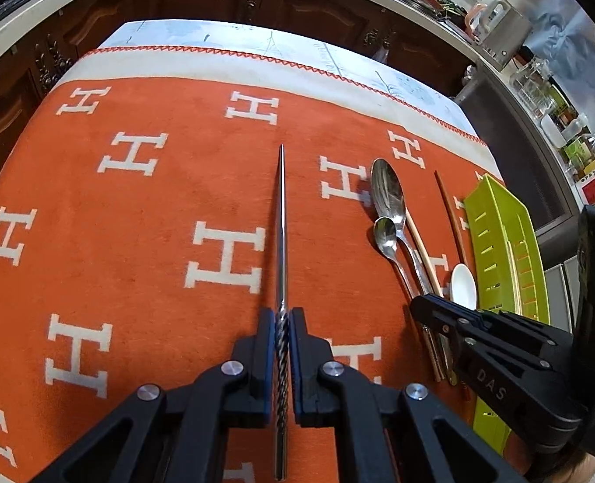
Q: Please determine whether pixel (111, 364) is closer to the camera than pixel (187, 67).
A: Yep
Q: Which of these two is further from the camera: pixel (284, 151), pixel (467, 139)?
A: It's pixel (467, 139).
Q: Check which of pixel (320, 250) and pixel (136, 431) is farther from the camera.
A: Pixel (320, 250), I'd say.
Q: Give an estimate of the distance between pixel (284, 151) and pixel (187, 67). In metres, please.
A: Close to 0.154 m.
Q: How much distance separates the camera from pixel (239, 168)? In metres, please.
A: Around 0.190 m.
